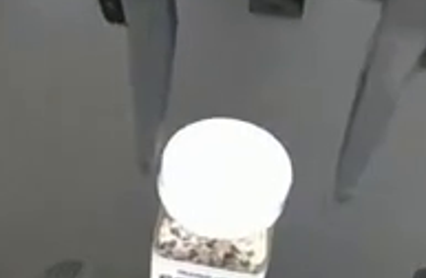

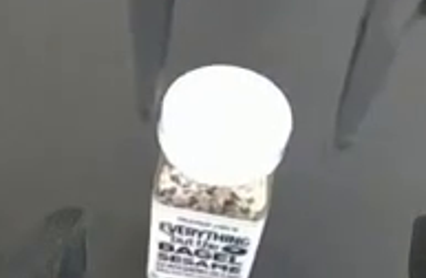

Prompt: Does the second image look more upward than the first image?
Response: no

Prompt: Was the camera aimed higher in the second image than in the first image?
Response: no

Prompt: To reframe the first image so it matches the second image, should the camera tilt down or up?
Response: down

